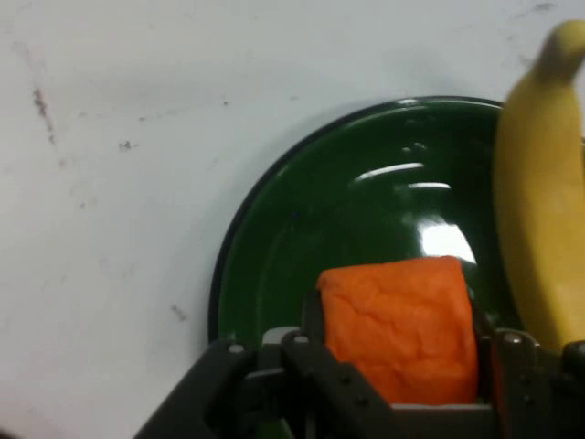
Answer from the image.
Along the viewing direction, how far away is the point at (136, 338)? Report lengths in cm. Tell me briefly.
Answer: The camera is separated from the point at (136, 338) by 28.8 centimeters.
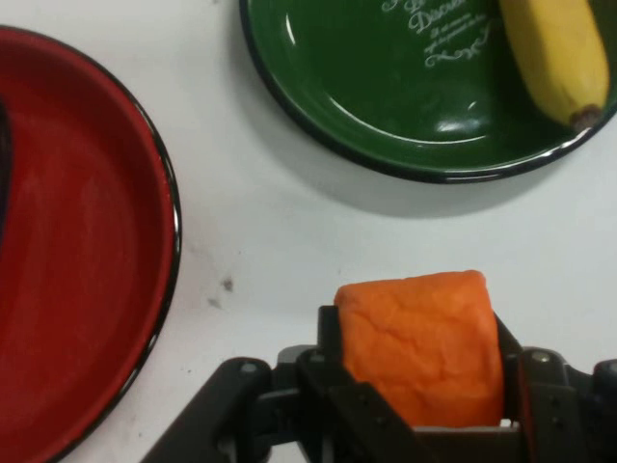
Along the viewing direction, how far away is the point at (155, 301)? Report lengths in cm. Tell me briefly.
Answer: The camera is separated from the point at (155, 301) by 27.8 centimeters.
